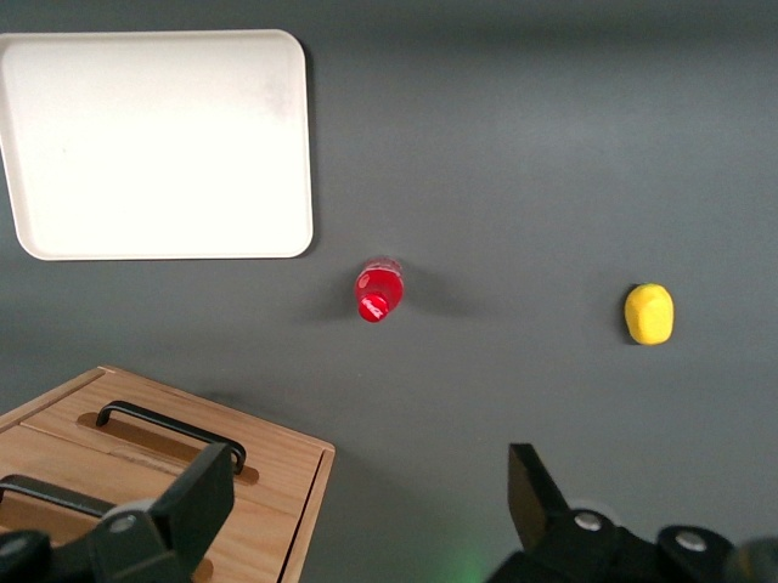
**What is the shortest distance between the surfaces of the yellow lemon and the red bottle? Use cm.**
29.5 cm

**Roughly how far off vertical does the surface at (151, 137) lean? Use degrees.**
90°

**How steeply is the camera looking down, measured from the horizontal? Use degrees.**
78°

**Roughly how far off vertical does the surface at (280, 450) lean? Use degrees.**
1°

